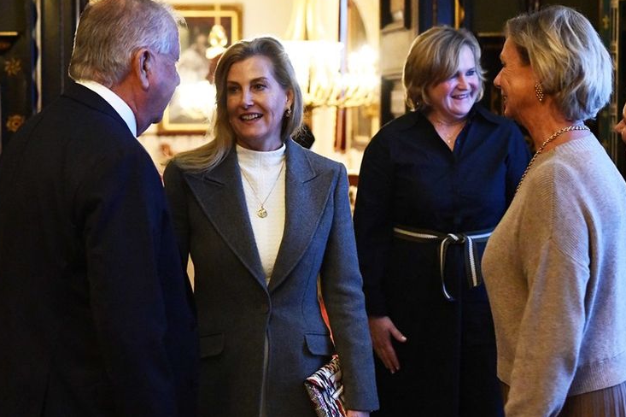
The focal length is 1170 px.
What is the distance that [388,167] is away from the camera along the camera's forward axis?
12.0 ft

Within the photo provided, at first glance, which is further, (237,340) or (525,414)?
(237,340)

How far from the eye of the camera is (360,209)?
12.1 feet

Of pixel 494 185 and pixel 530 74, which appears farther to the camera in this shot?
pixel 494 185

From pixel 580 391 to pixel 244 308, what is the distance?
0.91 m

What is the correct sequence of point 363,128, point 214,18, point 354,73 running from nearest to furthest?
1. point 354,73
2. point 363,128
3. point 214,18

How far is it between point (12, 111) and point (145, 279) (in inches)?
142

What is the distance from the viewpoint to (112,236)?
2.20 meters

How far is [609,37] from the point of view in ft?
16.5

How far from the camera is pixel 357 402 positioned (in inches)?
118

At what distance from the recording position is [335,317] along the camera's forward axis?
304 centimetres

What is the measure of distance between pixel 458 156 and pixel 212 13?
1225cm

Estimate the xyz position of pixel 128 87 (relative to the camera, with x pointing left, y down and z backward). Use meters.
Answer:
(0.38, -0.25, -2.42)

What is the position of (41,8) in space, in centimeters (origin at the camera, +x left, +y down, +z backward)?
(128, -94, -550)

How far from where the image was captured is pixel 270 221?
3.00m

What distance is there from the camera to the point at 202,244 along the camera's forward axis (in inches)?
117

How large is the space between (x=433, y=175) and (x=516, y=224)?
1.20 metres

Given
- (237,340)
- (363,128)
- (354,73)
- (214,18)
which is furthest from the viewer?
(214,18)

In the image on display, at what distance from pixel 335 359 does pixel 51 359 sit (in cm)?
96

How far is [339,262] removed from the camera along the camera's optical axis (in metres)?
3.04

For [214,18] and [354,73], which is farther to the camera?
[214,18]

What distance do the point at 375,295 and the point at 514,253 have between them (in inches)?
50.3

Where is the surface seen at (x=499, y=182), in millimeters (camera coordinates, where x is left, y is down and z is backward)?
(-574, -80, -3643)
